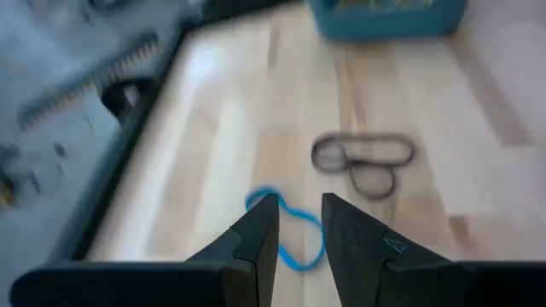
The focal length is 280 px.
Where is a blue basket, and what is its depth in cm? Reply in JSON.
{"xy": [361, 24], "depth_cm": 26.6}
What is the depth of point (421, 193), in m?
0.178
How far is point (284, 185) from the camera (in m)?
0.214
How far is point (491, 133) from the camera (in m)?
0.187
